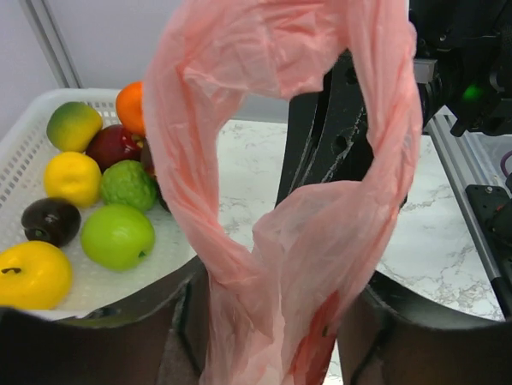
1. Suppose the planner flips the frame vertically. Which side, right or left, holds the yellow fruit seen at [73, 173]?
left
2. To turn away from the yellow fruit seen at [73, 173], should the wrist camera pan left or right?
right
